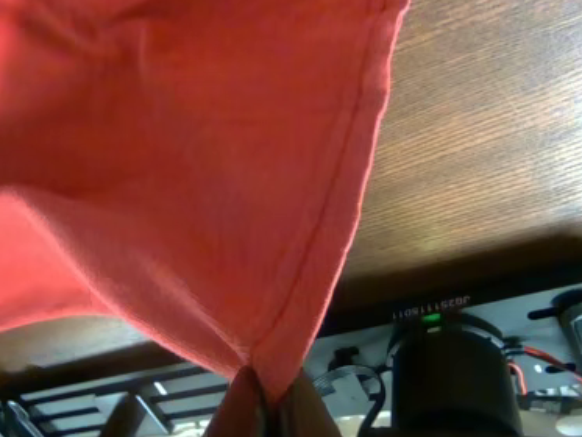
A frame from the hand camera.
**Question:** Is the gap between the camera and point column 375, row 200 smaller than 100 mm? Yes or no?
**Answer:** No

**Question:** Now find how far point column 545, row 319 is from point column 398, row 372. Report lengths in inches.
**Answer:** I get 3.2 in.

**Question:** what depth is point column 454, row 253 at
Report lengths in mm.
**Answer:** The camera is 292 mm from point column 454, row 253.

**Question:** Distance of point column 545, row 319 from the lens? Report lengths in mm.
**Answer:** Depth: 268 mm.

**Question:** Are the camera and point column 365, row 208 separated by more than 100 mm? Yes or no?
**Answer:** Yes

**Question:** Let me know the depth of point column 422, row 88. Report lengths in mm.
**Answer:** Roughly 249 mm.

